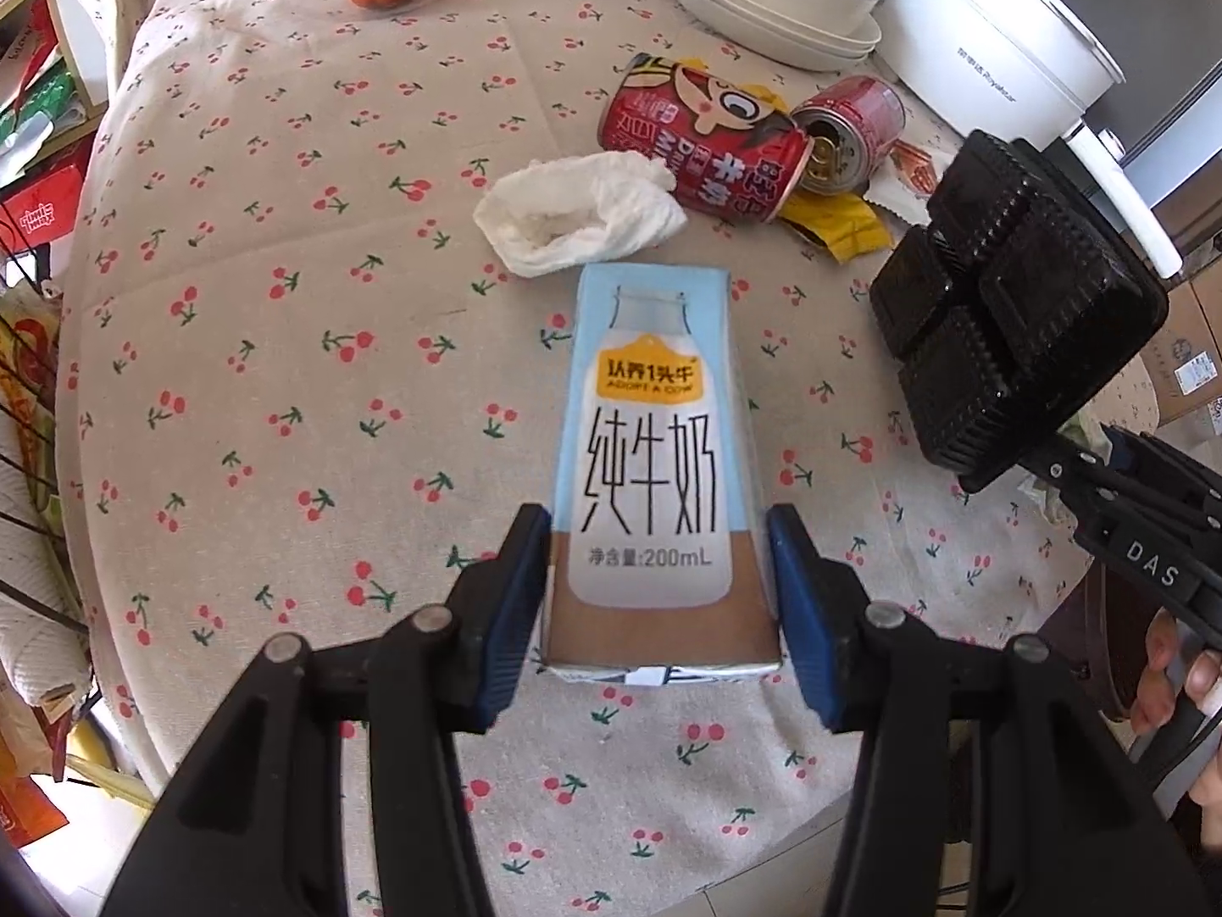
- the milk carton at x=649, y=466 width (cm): 4.5
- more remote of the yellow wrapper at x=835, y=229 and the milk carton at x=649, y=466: yellow wrapper
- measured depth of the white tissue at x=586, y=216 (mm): 163
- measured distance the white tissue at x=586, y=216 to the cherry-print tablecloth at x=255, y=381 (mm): 128
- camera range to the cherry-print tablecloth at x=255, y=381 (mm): 139
